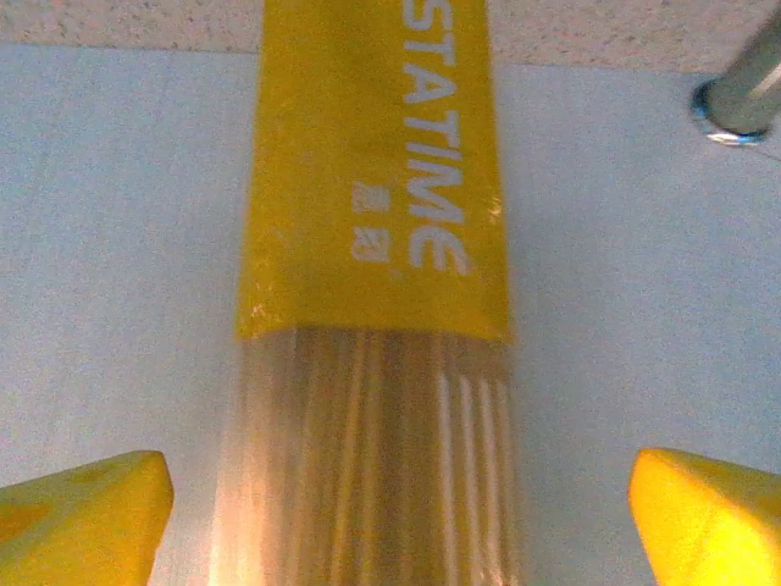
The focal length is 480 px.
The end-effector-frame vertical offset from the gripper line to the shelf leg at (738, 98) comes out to 0.062 m up.
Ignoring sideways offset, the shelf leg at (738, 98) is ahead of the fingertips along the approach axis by 0.110 m.
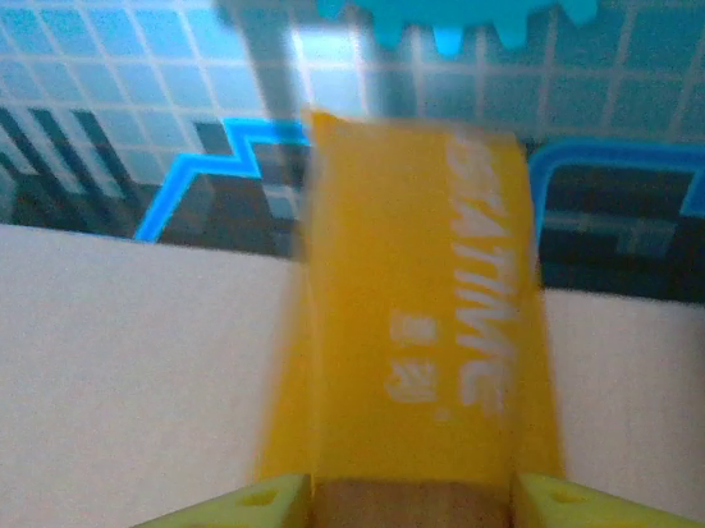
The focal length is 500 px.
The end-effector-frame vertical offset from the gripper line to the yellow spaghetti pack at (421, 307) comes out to 0.019 m up.
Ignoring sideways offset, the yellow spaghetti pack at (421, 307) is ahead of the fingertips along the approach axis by 0.043 m.
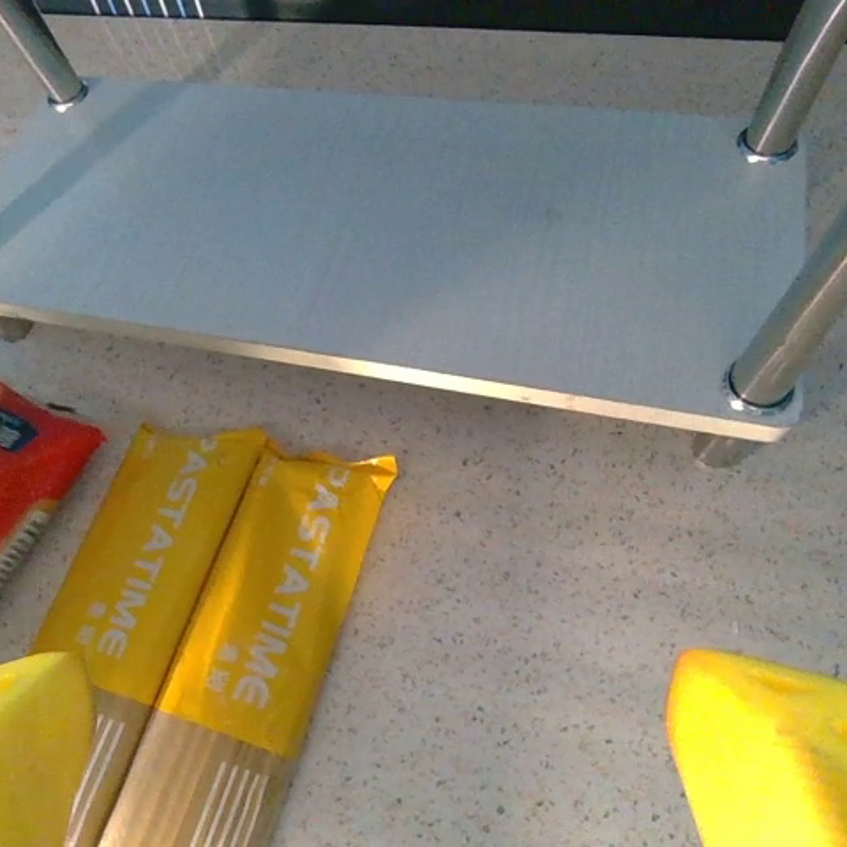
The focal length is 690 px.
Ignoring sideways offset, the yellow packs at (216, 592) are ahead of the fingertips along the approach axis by 0.208 m.
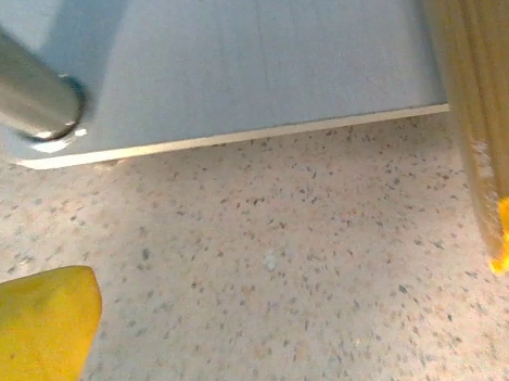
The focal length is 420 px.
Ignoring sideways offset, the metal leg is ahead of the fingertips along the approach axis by 0.046 m.
